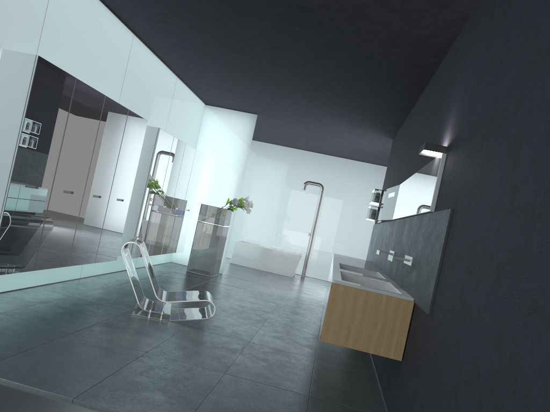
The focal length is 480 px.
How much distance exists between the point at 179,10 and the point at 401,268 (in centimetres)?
413

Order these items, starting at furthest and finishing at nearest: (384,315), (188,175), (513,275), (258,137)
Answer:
(258,137) > (188,175) > (384,315) > (513,275)

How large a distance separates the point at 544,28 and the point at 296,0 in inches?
122

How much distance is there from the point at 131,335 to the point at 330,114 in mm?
6176

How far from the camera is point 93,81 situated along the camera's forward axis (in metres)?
6.39

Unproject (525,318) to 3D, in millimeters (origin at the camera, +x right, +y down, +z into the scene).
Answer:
(1003, 411, 1906)

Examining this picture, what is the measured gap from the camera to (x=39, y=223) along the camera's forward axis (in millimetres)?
5241

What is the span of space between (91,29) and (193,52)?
1762mm

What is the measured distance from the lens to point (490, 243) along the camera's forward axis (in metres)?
2.53

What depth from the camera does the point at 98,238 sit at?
663cm

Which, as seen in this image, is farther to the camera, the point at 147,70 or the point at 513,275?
the point at 147,70

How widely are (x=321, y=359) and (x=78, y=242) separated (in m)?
3.40

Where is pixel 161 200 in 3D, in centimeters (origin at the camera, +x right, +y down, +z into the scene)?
(-205, -29, 865)

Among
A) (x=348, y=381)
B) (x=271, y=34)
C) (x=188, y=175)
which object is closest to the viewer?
(x=348, y=381)

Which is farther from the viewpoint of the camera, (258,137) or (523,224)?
(258,137)

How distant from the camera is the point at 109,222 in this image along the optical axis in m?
6.84

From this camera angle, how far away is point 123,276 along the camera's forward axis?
26.6ft

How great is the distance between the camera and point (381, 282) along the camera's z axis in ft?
17.7

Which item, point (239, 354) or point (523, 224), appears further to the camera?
point (239, 354)

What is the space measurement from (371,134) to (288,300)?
4079mm

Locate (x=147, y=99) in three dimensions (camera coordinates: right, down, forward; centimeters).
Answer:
(-216, -199, 812)

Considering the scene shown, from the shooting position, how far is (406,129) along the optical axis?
8.10m

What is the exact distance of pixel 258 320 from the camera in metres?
6.98
